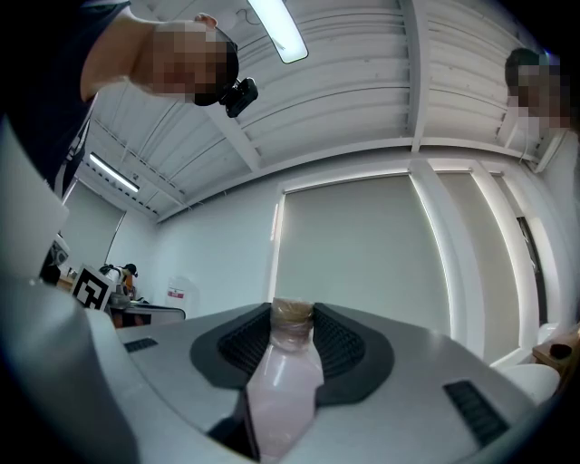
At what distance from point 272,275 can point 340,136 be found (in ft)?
5.415

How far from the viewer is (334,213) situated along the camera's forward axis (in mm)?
1353

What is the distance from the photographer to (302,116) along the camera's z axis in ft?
3.759

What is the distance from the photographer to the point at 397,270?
0.900 meters

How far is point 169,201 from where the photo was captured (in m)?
2.492

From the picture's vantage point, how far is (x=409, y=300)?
30.20 inches

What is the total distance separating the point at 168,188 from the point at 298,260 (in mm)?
2840

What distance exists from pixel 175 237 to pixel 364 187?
346.0cm

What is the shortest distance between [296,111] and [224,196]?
164.6cm

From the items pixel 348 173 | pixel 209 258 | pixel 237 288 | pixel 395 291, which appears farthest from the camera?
pixel 209 258

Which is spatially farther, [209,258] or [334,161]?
[209,258]

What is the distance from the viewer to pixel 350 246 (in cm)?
114.9

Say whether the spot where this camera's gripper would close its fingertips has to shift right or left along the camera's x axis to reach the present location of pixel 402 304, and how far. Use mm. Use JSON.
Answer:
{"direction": "right", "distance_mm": 843}

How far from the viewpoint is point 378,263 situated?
99.0 centimetres

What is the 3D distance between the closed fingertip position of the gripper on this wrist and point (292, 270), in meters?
1.206

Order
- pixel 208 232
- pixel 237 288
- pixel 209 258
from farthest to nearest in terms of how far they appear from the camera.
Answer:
pixel 208 232 → pixel 209 258 → pixel 237 288

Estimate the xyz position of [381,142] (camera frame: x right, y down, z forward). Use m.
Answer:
(0.917, -0.905, 1.090)

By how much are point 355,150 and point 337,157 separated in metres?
0.251

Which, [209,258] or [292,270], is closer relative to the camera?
[292,270]

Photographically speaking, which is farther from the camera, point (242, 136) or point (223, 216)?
point (223, 216)

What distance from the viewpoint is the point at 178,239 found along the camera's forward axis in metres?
2.262

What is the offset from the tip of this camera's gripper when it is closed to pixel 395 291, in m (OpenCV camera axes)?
(0.806, 0.400, 0.735)

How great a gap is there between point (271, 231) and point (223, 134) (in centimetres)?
129.9

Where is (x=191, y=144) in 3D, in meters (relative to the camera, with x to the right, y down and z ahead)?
(-1.313, -1.163, 1.397)

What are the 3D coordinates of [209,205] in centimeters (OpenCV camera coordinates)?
(-144.0, -47.7, 221.1)

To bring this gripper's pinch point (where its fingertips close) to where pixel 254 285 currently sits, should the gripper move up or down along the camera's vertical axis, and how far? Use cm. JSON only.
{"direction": "down", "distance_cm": 42.5}

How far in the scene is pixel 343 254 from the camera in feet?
3.755
